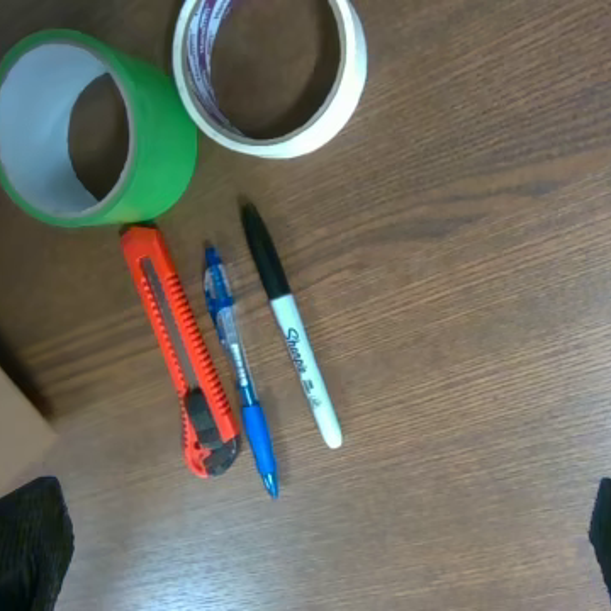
Along the hand's up/down axis, how far is the roll seen at (60, 58) from the gripper's pointing line? Up: 6.9cm.
gripper has to go right for the roll seen at (60, 58)? (yes/no) No.
To grab the marker seen at (267, 262), do I steer left or right? Left.
remaining gripper advance to the roll seen at (60, 58)? Roughly 22.1cm.
